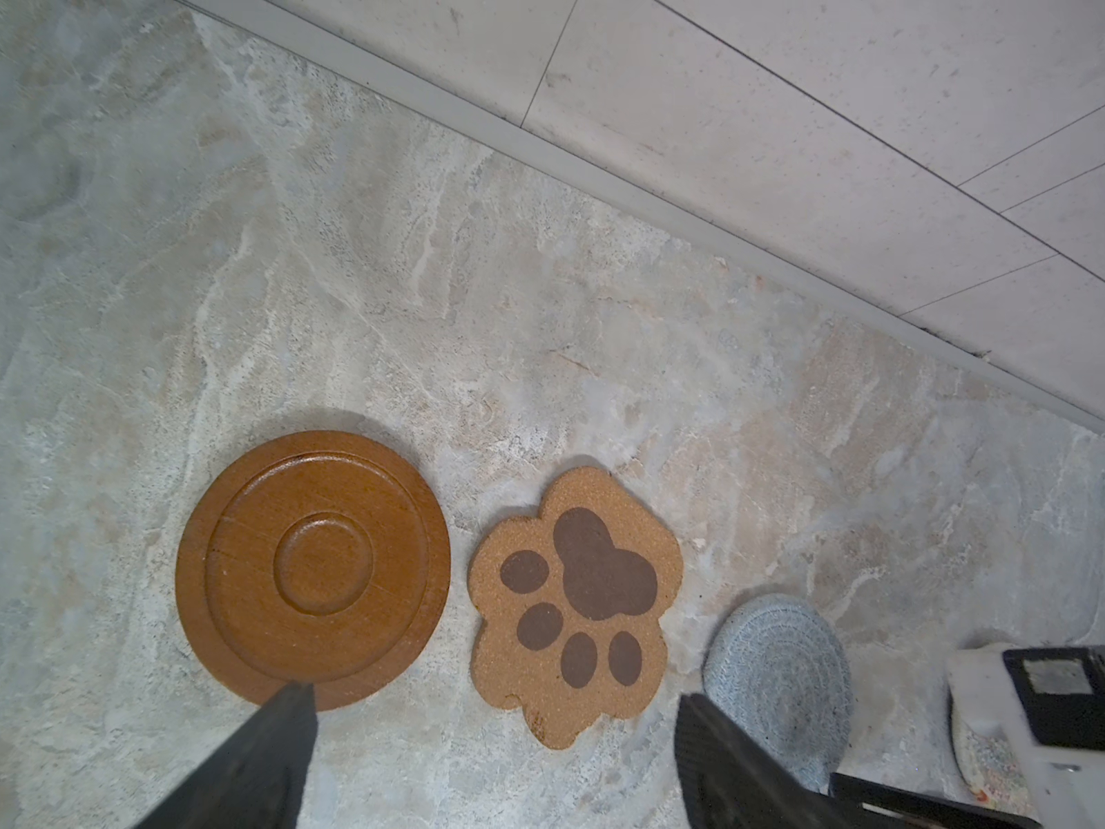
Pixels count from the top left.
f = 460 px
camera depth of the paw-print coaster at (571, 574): 23.7 cm
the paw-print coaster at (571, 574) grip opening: 11.8 cm
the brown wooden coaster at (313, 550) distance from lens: 20.1 cm
